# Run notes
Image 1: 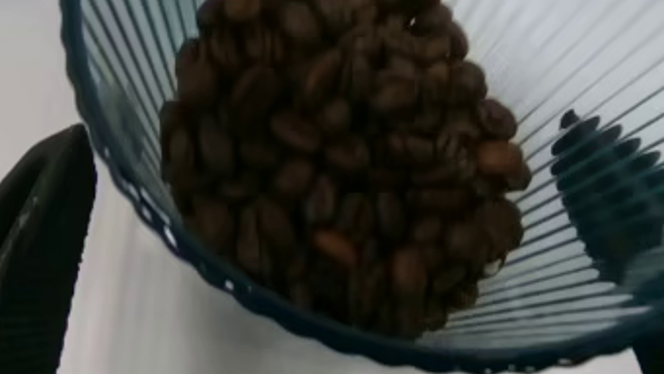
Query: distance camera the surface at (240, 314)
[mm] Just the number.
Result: 155
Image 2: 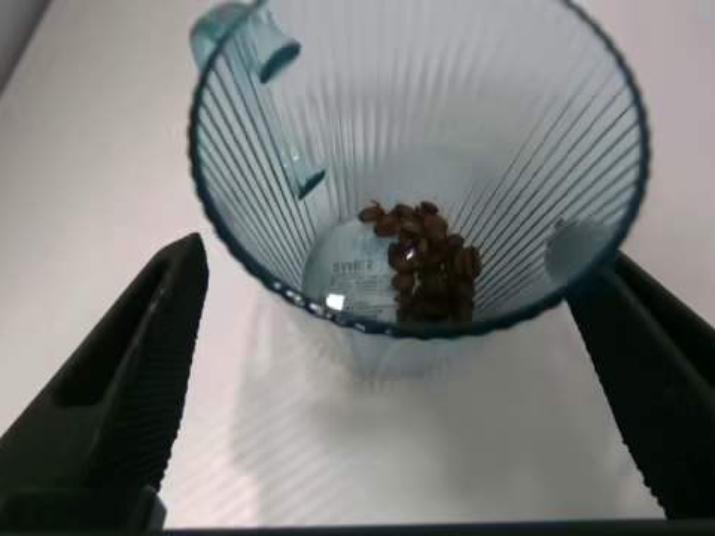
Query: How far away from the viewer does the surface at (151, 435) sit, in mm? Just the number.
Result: 84
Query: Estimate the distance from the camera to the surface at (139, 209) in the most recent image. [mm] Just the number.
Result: 202
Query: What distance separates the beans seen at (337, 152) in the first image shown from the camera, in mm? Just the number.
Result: 110
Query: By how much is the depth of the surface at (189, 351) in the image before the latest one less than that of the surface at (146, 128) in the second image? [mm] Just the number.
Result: 65
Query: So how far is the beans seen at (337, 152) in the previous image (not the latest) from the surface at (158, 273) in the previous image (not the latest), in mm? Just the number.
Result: 69
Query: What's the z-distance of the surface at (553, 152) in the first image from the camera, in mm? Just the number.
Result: 118
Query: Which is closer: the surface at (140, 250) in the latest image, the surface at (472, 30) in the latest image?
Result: surface at (472, 30) in the latest image
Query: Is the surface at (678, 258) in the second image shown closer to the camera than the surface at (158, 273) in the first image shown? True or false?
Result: false
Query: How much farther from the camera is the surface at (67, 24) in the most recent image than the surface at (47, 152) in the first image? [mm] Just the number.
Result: 139
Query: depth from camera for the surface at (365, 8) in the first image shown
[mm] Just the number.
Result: 115
